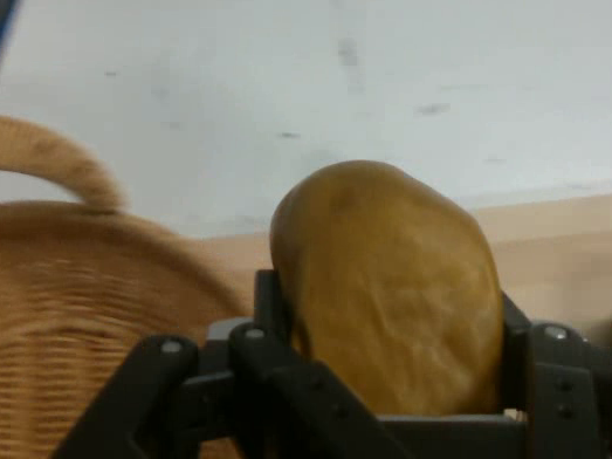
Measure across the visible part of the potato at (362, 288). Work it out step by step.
Real size ≈ 4.5 cm
Edges: (283, 288), (501, 288)
Size in the image = 501 - 283 = 218 px
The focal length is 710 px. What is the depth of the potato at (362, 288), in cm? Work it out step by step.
Depth = focal length × real size / size in the image = 710 × 4.5 / 218 = 14.7 cm
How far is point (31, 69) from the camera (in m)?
0.448
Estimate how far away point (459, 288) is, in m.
0.142
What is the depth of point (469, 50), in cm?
43.1
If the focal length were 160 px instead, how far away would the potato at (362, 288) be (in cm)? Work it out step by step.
Depth = focal length × real size / size in the image = 160 × 4.5 / 218 = 3.3 cm
